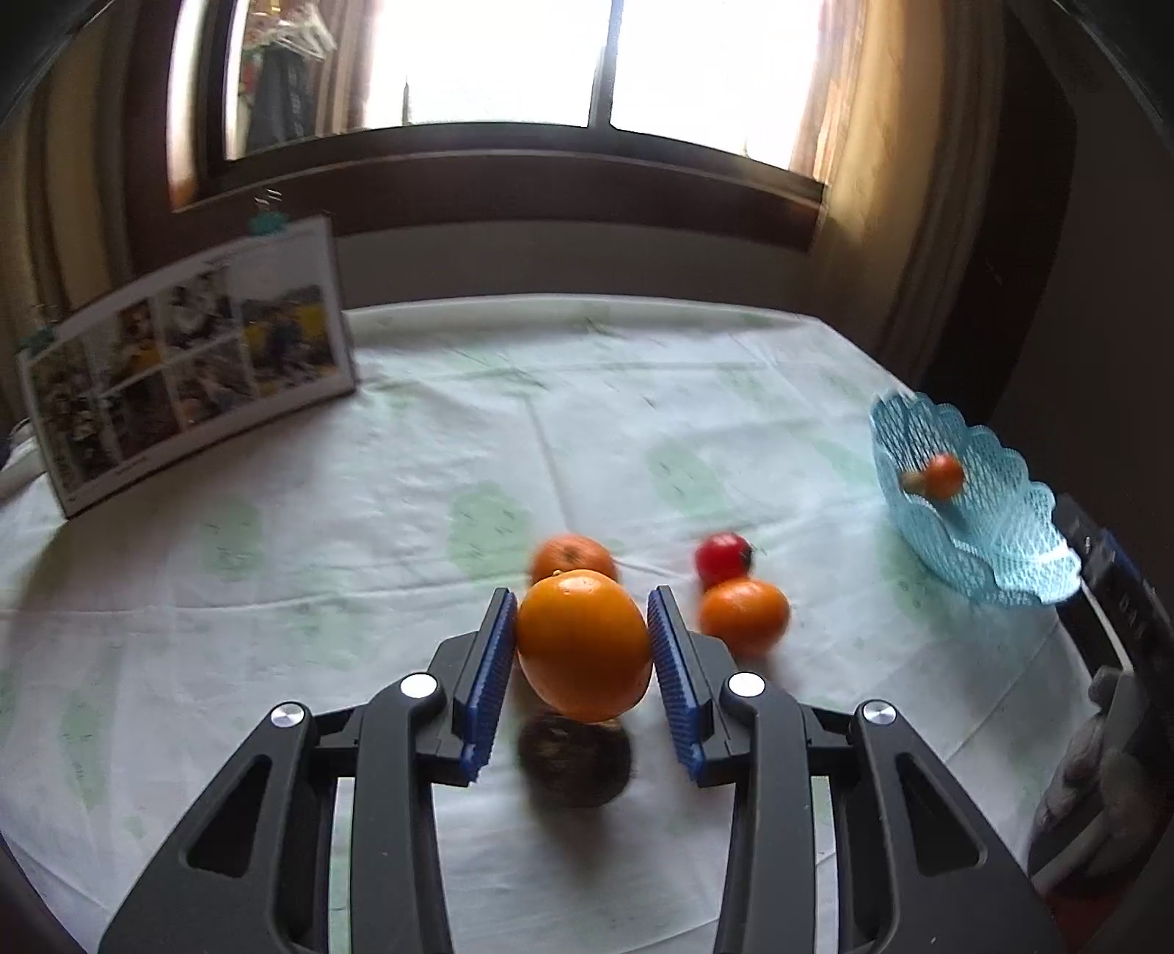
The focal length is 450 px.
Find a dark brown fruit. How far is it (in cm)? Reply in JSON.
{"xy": [577, 763], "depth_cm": 12.9}
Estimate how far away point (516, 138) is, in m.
0.593
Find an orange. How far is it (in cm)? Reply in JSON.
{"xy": [585, 650], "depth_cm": 10.5}
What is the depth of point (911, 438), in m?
0.303
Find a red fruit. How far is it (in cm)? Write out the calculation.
Location: (723, 558)
Edge pixels: (695, 567), (751, 547)
Apparent size = √((751 − 695)² + (567 − 547)²) = 59 px
Actual size ≈ 2.8 cm
Depth = focal length × actual size ÷ apparent size = 450 × 2.8 ÷ 59 = 21.4 cm
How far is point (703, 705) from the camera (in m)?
0.070
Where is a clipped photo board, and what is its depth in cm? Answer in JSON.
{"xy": [234, 336], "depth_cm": 23.9}
